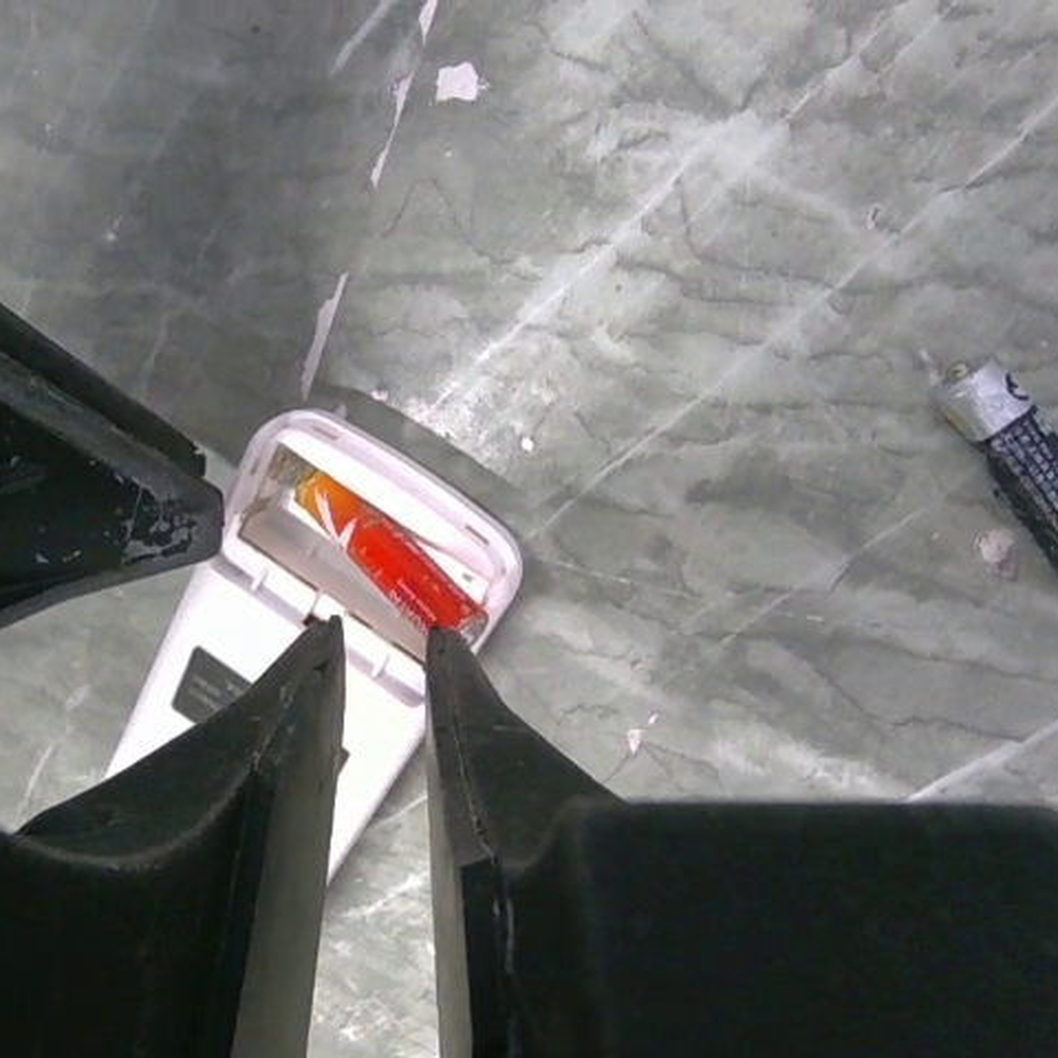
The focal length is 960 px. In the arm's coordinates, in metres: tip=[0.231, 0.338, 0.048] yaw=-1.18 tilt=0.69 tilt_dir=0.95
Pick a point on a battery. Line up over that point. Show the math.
Battery: pixel (1052, 497)
Going straight down, the gripper lands at: (429, 603)
Offset right in the picture ~ 0.090 m
Offset up in the picture ~ 0.026 m
Picture right, in the arm's axes = (cos(yaw), sin(yaw)) = (cos(-1.18), sin(-1.18)) = (0.381, -0.925)
Picture up, in the arm's axes = (-sin(yaw), cos(yaw)) = (0.925, 0.381)
Move = offset right * picture right + offset up * picture up = 0.090 * (0.381, -0.925) + 0.026 * (0.925, 0.381) = (0.058, -0.073) m
Target = tip + move = (0.231, 0.338) + (0.058, -0.073) = (0.289, 0.265) m
Length of the move = sqrt(0.058**2 + (-0.073)**2) = 0.093 m
Lined up before the move (within 0.02 m)? 0.093 >= 0.02, so no
